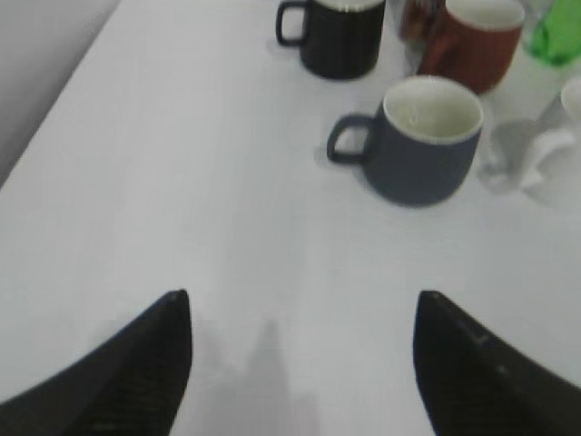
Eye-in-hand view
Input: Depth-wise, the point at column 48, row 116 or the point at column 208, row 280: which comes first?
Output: the point at column 208, row 280
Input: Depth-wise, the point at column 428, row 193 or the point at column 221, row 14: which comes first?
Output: the point at column 428, row 193
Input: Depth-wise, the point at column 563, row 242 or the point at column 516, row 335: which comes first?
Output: the point at column 516, row 335
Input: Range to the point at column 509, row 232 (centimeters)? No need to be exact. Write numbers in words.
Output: thirty-seven centimetres
